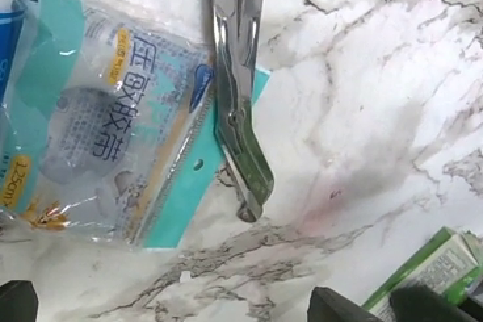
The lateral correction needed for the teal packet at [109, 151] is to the left.
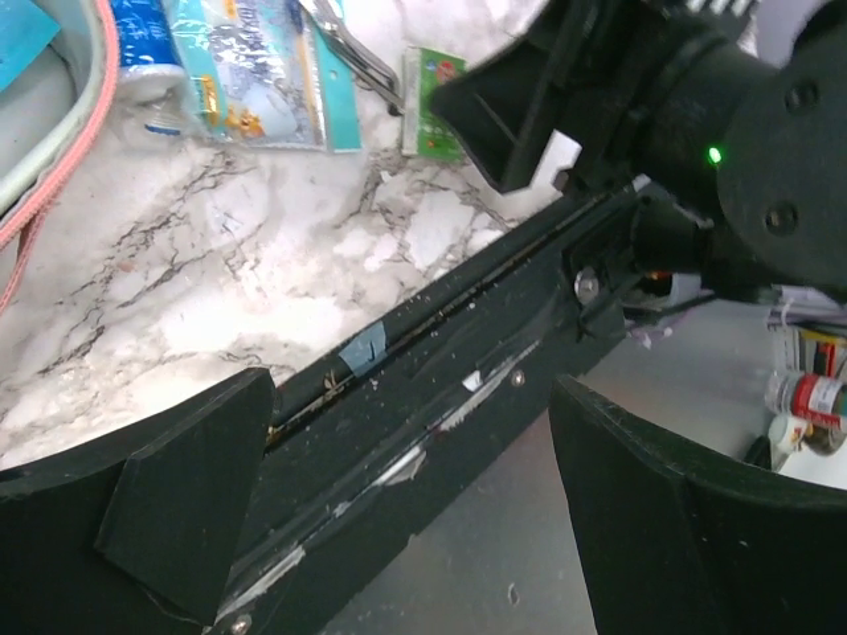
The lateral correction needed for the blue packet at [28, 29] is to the left.
